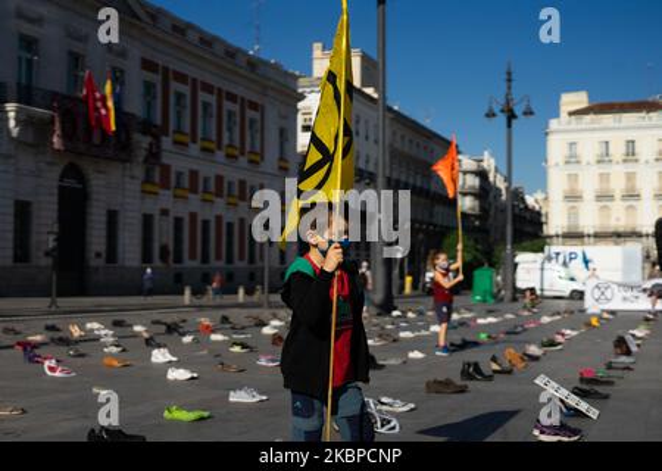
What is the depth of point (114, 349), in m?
14.629
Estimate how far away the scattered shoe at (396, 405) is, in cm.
866.4
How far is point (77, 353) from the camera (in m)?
13.965
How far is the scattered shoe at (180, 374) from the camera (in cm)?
1097.7
